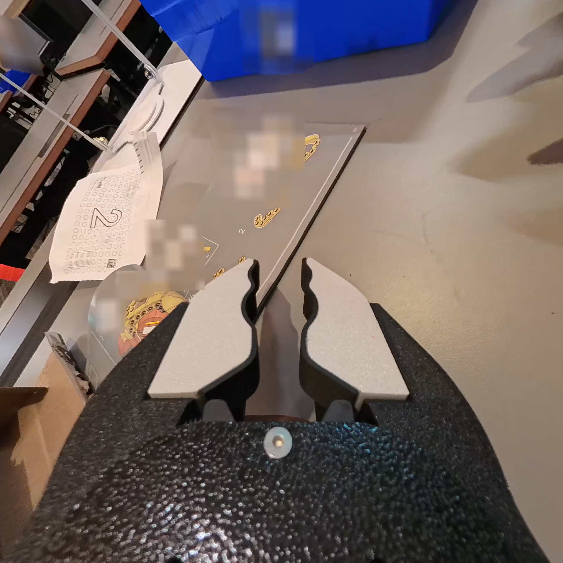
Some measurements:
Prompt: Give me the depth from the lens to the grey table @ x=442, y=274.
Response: 0.125 metres

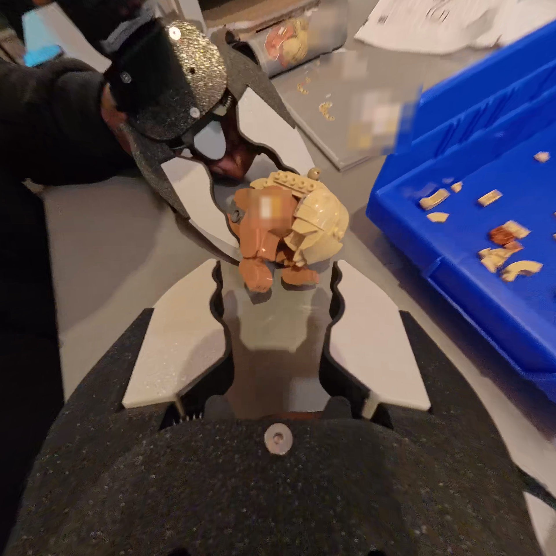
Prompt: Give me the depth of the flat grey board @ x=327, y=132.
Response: 0.261 metres

